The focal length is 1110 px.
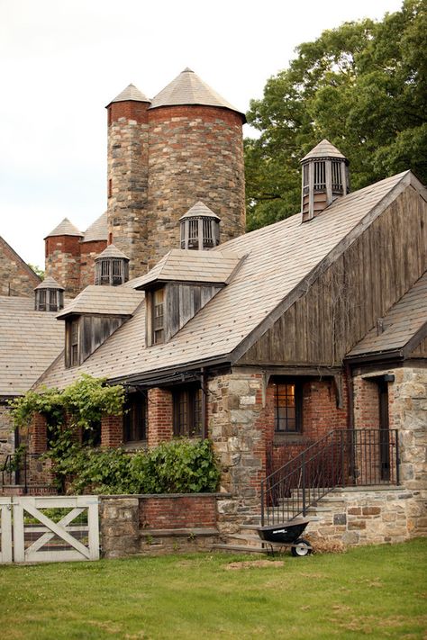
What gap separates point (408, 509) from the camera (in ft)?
66.6

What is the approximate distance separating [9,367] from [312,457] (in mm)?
15421

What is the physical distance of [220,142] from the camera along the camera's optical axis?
40250 millimetres

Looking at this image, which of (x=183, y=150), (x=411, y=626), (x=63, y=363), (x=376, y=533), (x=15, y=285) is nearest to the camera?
(x=411, y=626)

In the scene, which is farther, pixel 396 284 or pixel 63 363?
pixel 63 363

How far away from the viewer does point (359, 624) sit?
41.9ft

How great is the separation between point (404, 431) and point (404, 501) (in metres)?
1.29

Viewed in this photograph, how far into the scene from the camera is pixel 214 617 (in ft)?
43.9

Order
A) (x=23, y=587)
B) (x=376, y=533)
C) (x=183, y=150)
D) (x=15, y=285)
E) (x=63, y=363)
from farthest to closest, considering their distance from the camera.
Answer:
(x=15, y=285)
(x=183, y=150)
(x=63, y=363)
(x=376, y=533)
(x=23, y=587)

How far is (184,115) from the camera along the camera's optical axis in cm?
3997

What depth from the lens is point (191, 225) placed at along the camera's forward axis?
3275 centimetres

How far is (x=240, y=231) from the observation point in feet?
131

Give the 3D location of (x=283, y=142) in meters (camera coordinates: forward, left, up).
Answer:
(46.34, -2.93, 7.44)

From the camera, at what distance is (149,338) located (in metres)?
26.8

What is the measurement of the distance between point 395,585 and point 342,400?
24.5 ft

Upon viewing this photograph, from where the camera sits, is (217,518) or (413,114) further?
(413,114)

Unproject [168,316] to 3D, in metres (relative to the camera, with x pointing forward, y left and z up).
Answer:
(25.78, 1.06, 0.08)

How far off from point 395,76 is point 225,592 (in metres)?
23.5

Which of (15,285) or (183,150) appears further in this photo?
(15,285)

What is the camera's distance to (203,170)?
39688 mm

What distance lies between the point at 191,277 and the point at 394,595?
12891 mm

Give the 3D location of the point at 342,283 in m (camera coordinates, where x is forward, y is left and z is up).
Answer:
(22.53, -2.63, 0.73)

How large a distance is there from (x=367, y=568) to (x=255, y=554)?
2.56 metres
